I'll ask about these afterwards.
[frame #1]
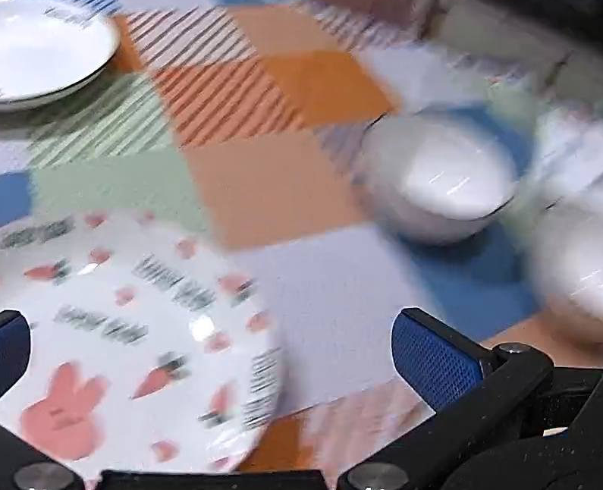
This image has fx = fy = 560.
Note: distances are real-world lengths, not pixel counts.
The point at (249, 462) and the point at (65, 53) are 426 millimetres apart.
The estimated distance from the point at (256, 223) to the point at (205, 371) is 143 millimetres.
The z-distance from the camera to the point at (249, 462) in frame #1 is 296 millimetres.
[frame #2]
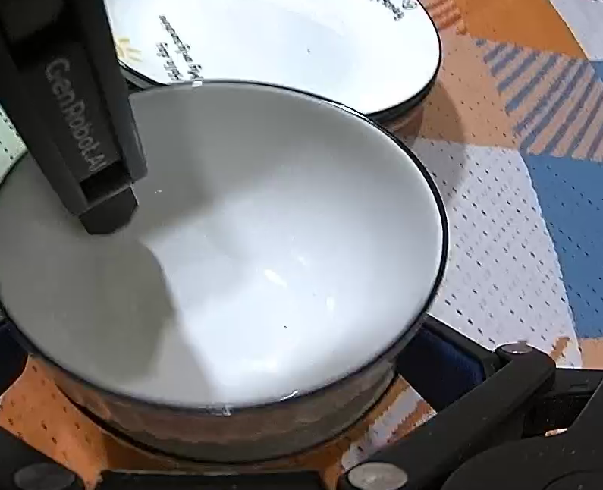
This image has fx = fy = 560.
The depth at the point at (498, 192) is 306 millimetres.
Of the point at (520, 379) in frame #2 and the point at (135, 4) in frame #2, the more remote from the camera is the point at (135, 4) in frame #2.
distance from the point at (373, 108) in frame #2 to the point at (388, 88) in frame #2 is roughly 36 millimetres
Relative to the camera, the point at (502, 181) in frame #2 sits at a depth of 313 millimetres.
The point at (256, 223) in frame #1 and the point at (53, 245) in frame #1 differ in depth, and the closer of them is the point at (53, 245) in frame #1.
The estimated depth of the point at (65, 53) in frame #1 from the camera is 504 millimetres.
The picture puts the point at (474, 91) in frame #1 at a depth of 651 millimetres.
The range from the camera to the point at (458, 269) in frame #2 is 269 millimetres.
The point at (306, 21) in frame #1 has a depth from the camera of 679 millimetres.
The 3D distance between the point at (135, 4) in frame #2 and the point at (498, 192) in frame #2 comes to 231 millimetres.
